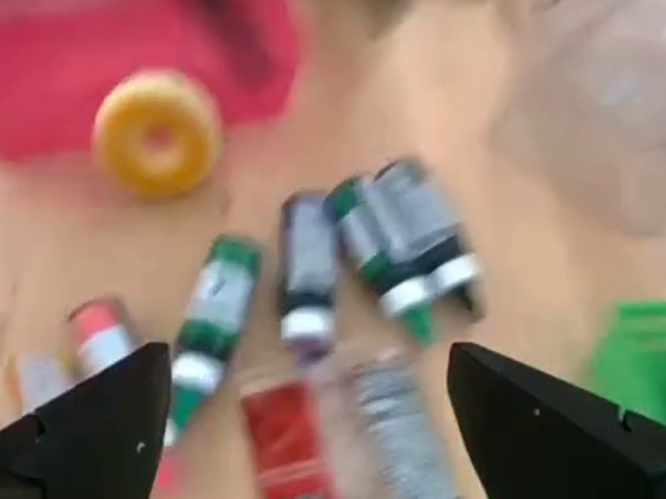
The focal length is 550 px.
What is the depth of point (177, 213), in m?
0.394
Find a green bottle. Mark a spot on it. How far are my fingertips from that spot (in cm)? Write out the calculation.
Where the fingertips would meet: pixel (318, 365), depth ≈ 10.9 cm
Green bottle: pixel (217, 315), depth ≈ 32.3 cm
Forward = object depth - fingertip depth = 32.3 - 10.9 = 21.4 cm
Right of the fingertips ≈ -3.8 cm
Down from the fingertips ≈ 0.7 cm
Total distance = √(forward² + right² + down²) = √(21.4² + (-3.8)² + 0.7²) = 21.7 cm
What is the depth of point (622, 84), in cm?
45.3
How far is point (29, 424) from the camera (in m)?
0.069
